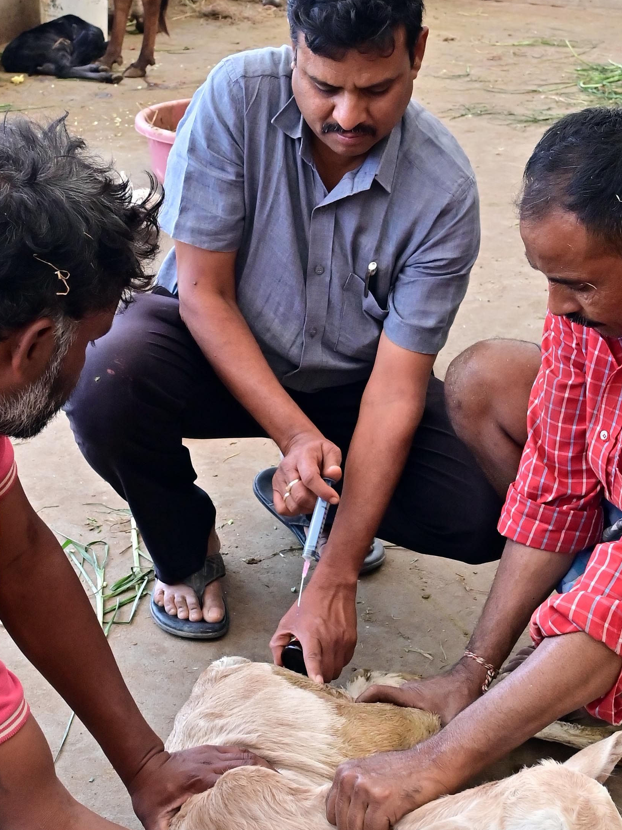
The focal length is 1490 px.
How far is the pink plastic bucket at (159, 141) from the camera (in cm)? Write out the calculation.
Edge pixels: (189, 98), (161, 181)
Actual size ≈ 25.2 cm
Apparent size = √((189 - 161)² + (181 - 98)²) = 88 px
Depth = focal length × actual size / apparent size = 1490 × 25.2 / 88 = 426.7 cm
